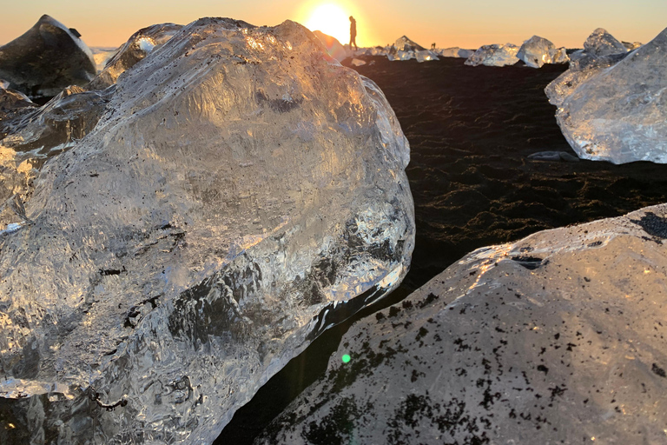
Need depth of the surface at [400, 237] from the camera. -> about 117.3 centimetres
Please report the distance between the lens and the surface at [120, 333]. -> about 91.9 centimetres
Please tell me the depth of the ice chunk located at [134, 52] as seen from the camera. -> about 148.6 centimetres
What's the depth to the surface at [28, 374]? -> about 90.2 centimetres
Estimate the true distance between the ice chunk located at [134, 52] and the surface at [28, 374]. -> about 102.8 centimetres
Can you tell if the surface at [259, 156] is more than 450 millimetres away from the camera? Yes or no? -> yes
